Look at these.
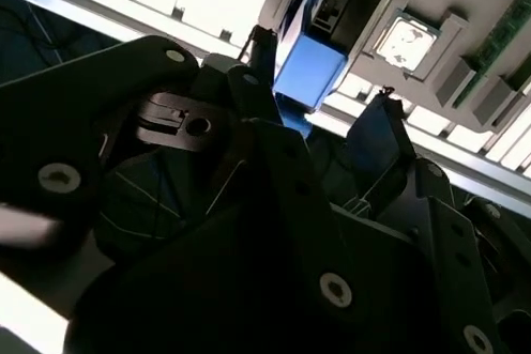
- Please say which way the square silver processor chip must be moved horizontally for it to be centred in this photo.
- left
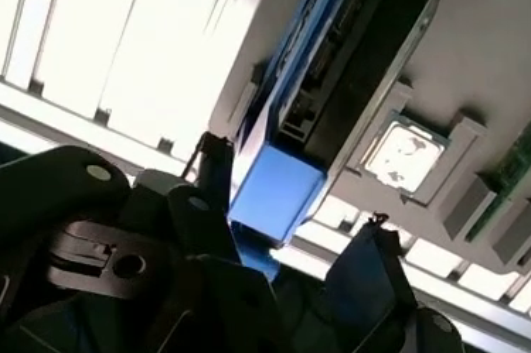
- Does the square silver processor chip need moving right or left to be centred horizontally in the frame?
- left
